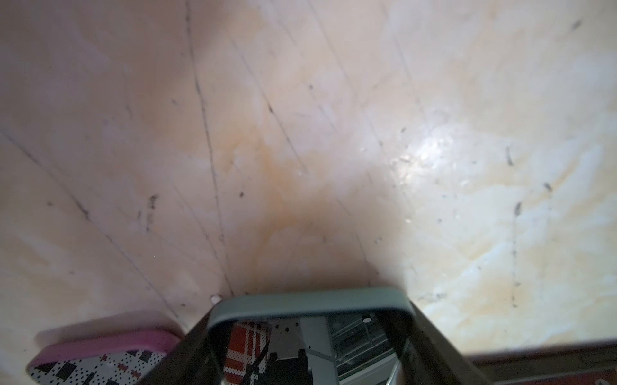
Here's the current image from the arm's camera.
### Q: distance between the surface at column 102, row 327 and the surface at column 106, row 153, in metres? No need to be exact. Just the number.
0.08

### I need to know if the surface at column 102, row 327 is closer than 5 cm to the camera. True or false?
false

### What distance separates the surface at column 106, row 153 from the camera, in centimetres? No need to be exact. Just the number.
7

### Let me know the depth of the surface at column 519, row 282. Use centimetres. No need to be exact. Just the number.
9

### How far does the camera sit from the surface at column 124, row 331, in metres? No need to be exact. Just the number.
0.10

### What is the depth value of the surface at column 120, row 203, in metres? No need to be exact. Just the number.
0.08

